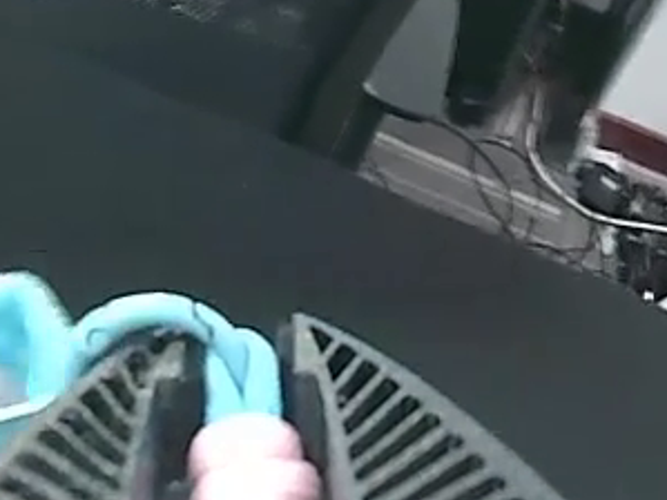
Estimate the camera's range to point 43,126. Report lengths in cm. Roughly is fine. 45
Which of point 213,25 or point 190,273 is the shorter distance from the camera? point 190,273
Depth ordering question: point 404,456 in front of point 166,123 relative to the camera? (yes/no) Yes.
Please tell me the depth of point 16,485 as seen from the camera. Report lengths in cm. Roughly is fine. 10
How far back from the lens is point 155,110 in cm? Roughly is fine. 47
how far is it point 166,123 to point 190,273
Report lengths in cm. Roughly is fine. 9
